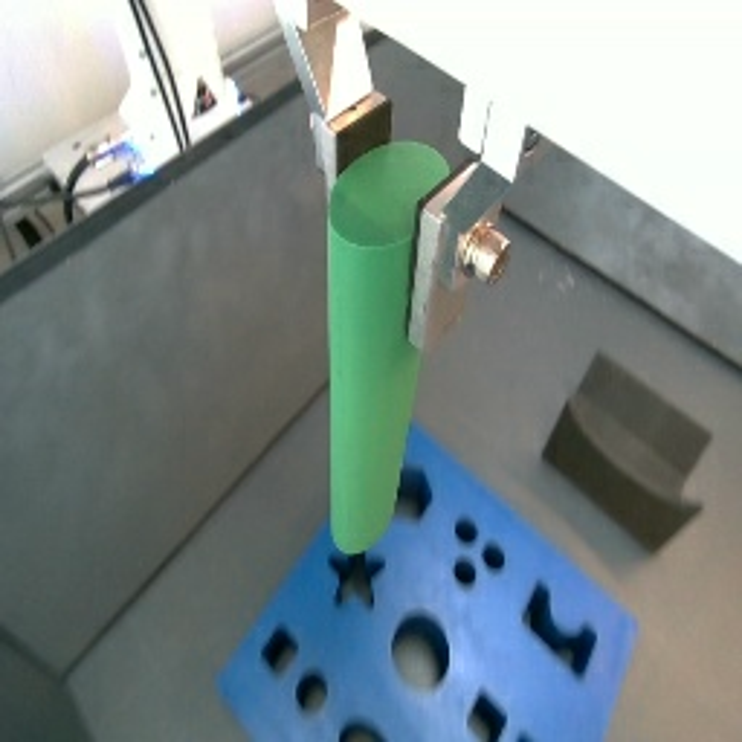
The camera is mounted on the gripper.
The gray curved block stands 65 mm high.
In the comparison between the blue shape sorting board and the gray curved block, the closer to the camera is the blue shape sorting board.
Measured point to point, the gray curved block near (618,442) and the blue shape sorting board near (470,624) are 237 mm apart.
